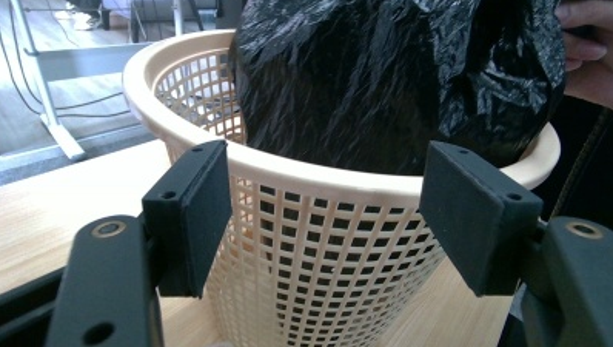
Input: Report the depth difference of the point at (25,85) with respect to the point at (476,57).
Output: Approx. 69.2 inches.
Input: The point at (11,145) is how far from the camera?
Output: Approx. 60.4 inches.
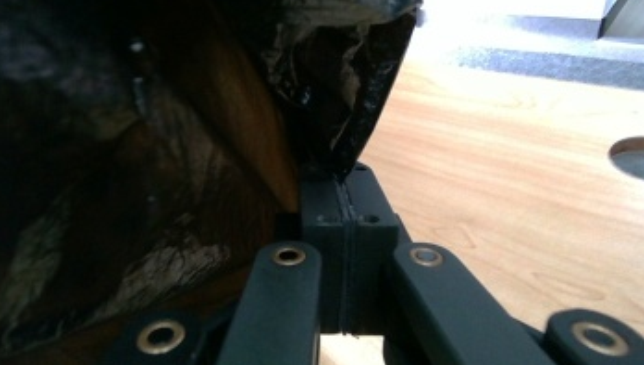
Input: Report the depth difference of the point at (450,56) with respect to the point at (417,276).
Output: Approx. 60.7 inches.
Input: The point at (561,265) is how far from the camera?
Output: Approx. 10.3 inches.
